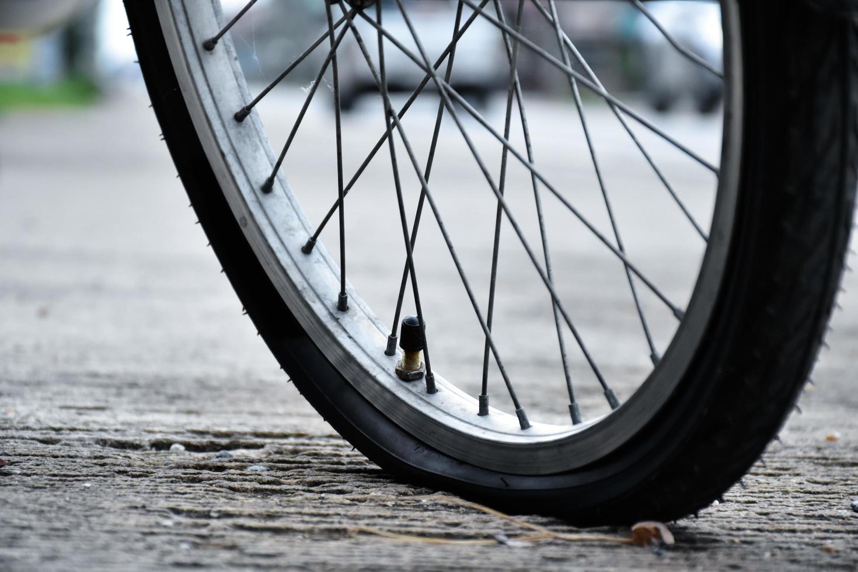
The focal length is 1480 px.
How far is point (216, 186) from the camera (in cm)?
67.6
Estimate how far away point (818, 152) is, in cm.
52.5
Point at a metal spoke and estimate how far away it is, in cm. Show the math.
Location: (530, 167)
Edge pixels: (358, 13), (682, 316)
Size in pixels = √((682 - 358)² + (316 - 13)²) = 444 px
True size ≈ 18.5 cm
Distance = focal length × true size / size in pixels = 1480 × 18.5 / 444 = 61.7 cm
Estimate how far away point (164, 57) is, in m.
0.668
